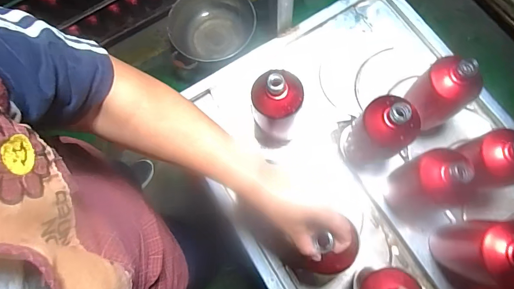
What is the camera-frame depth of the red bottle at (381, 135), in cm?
56.5
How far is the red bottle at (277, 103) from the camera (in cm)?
58.0
